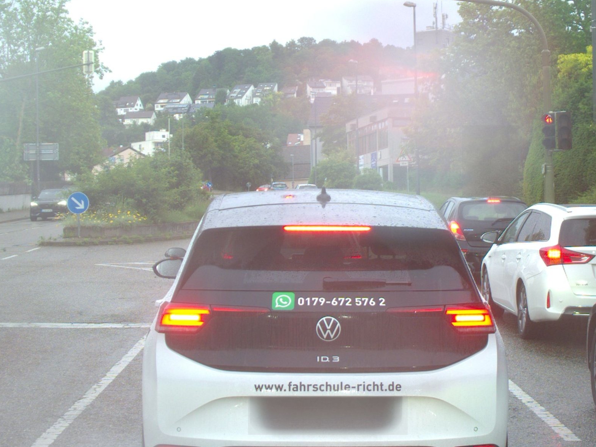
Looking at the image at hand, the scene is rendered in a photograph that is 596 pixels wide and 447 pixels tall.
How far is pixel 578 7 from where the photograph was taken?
2076 inches

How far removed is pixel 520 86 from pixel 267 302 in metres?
42.5

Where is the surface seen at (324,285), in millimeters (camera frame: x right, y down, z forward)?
(115, 274, 5762)

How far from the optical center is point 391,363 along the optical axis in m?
5.78

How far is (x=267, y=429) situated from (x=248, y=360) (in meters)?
0.31

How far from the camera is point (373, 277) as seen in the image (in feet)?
18.9

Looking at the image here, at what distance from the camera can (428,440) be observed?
574 centimetres

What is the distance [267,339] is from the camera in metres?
5.81

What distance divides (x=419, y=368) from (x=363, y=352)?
0.26 metres

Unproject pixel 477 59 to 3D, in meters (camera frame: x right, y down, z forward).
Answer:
(7.95, -7.20, 57.56)

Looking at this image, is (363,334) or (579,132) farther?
(579,132)

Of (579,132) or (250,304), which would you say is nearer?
(250,304)

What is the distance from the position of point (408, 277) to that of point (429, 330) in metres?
0.26

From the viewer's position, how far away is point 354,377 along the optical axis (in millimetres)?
5751

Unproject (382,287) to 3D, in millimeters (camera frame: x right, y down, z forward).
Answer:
(376, 280, 5803)

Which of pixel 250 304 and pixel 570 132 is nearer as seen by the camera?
pixel 250 304

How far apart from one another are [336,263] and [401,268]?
29cm

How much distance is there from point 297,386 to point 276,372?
134 mm

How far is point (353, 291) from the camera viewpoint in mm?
5794

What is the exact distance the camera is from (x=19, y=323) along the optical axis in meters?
15.3

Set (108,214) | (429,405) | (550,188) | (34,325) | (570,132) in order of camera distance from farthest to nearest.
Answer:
(108,214)
(550,188)
(570,132)
(34,325)
(429,405)

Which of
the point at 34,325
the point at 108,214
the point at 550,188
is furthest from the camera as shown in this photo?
the point at 108,214

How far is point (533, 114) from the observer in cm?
4309
